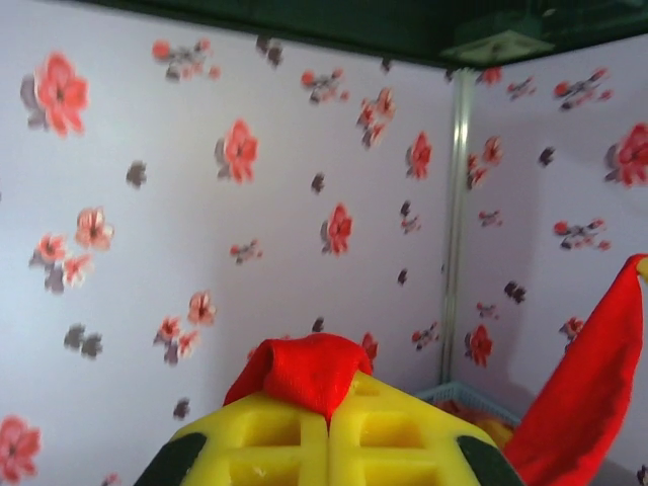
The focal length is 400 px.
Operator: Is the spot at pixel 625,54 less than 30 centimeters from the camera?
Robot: No.
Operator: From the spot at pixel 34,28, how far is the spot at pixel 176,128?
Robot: 23.1 centimeters.
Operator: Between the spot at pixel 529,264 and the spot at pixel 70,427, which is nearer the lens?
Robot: The spot at pixel 70,427.
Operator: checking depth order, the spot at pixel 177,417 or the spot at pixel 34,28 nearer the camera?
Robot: The spot at pixel 34,28.
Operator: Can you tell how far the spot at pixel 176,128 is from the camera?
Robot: 69.9 centimeters.
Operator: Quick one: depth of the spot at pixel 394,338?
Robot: 106.4 centimeters.
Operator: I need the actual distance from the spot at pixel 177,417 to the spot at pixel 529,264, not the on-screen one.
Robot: 84.6 centimeters.
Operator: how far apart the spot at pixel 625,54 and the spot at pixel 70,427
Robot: 121.5 centimeters.
